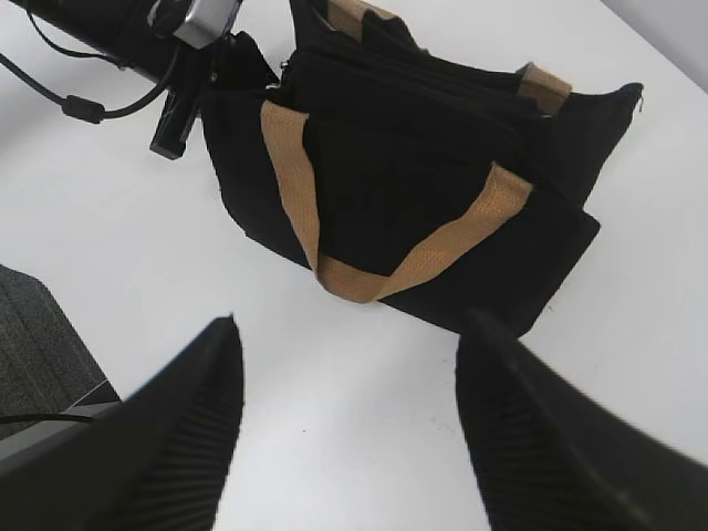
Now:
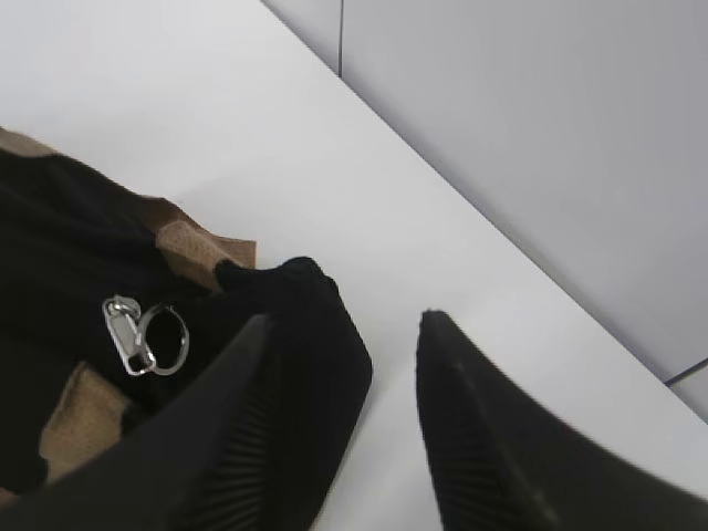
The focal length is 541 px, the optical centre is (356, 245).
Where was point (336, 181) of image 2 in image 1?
[527, 27]
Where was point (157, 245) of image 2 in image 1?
[524, 78]
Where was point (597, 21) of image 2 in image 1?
out of view
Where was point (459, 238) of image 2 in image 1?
[640, 74]
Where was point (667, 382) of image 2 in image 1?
out of view
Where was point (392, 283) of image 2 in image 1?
hidden
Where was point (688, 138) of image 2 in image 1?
out of view
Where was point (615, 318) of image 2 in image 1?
out of view
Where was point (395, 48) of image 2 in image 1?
out of view
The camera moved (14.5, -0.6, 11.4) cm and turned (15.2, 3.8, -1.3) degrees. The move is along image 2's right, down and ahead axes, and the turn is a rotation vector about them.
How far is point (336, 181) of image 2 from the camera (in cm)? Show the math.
Same point in image 1: (527, 27)
Lens distortion: small
Corrected for the turn = (527, 27) rotated by (-15.2, -3.8, 1.3) degrees = (481, 187)
Shift in x = 481 - 336 = 145 px
Pixels from centre = 481 - 356 = 125 px
Depth = (focal length · move right - pixels from centre · move ahead) / shift = (541 · 14.5 - 125 · 11.4) / 145 = (7844.5 - 1425) / 145 = 6419.5 / 145 = 44.3 cm
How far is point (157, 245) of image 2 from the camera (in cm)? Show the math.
Same point in image 1: (524, 78)
Lens distortion: small
Corrected for the turn = (524, 78) rotated by (-15.2, -3.8, 1.3) degrees = (481, 231)
Shift in x = 481 - 157 = 324 px
Pixels from centre = 481 - 356 = 125 px
Depth = (focal length · move right - pixels from centre · move ahead) / shift = (541 · 14.5 - 125 · 11.4) / 324 = (7844.5 - 1425) / 324 = 6419.5 / 324 = 19.8 cm
